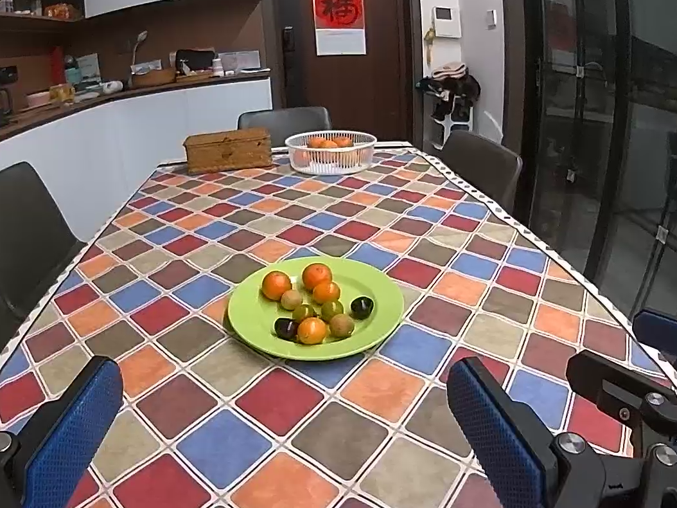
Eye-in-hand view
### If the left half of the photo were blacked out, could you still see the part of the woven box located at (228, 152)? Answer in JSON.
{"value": "no"}

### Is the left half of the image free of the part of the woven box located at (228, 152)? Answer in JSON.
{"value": "no"}

